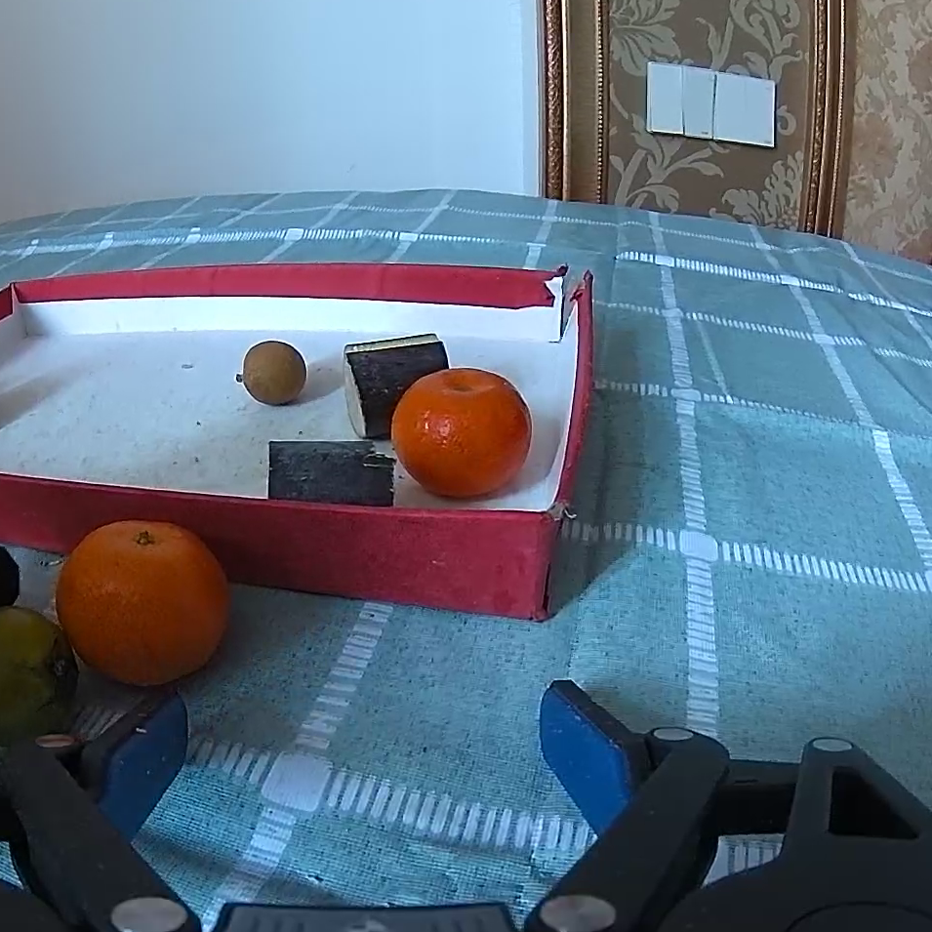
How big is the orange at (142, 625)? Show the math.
Actual span ≈ 3.9 cm
Edge pixels: (142, 521), (142, 685)
Apparent span = 685 - 521 = 164 px
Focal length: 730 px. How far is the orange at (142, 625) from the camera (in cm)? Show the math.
Distance = focal length × actual span / apparent span = 730 × 3.9 / 164 = 17.4 cm
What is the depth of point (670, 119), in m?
0.705
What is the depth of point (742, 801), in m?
0.078
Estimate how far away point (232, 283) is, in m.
0.348
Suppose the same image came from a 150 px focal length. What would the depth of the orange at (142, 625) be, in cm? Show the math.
Distance = focal length × actual span / apparent span = 150 × 3.9 / 164 = 3.6 cm
